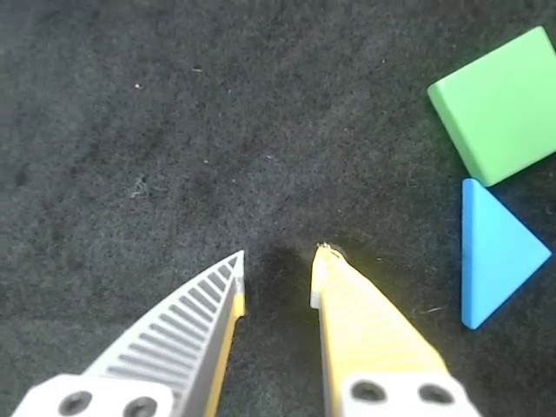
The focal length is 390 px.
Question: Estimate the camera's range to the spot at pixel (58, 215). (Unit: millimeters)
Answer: 134

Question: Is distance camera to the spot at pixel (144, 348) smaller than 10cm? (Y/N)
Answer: Y.

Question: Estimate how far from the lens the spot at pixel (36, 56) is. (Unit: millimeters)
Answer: 129

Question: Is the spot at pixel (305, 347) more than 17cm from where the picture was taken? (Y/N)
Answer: N.

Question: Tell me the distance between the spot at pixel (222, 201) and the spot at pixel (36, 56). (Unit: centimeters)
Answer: 7.7

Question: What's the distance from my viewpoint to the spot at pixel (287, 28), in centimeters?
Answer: 12.4

